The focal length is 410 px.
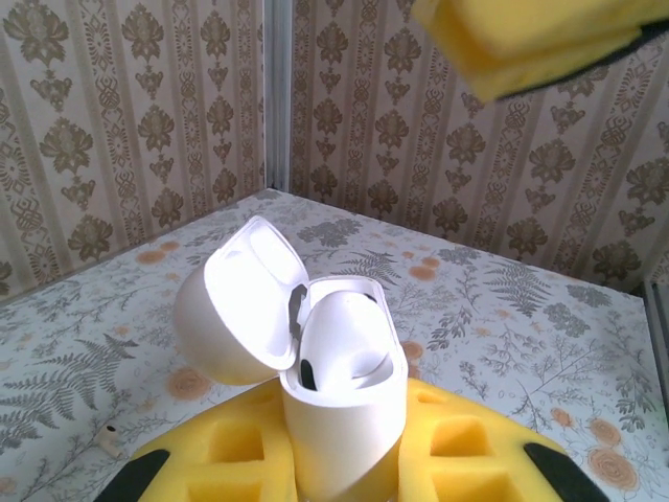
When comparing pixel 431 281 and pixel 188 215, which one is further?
pixel 188 215

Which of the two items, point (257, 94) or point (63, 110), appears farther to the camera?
point (257, 94)

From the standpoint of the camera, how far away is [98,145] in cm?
57.1

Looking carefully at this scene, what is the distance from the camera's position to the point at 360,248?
67.8 cm

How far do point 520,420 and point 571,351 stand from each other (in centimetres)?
14.8

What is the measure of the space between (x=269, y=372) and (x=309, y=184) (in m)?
0.88

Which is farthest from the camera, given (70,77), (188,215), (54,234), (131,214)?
(188,215)

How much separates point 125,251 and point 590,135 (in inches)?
29.03

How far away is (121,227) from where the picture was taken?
642 millimetres

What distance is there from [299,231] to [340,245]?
8.2cm

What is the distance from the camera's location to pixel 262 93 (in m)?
0.84

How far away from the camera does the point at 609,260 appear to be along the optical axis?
66.5 cm

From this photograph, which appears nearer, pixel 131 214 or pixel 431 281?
pixel 431 281

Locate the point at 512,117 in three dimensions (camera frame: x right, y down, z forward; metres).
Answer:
(0.282, -0.217, 0.654)

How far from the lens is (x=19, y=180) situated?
498 mm

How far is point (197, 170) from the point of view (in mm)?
745

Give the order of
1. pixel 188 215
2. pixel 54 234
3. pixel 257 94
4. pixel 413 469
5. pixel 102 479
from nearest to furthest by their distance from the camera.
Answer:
pixel 413 469
pixel 102 479
pixel 54 234
pixel 188 215
pixel 257 94

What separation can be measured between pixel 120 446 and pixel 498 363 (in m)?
0.39

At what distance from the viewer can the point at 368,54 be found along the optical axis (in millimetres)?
732

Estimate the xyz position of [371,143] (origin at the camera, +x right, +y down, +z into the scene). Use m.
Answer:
(0.066, -0.211, 0.799)

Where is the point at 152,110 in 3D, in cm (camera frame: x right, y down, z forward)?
(-28.9, -22.0, 62.8)

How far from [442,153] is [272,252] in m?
0.69

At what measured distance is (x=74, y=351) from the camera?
0.43 metres
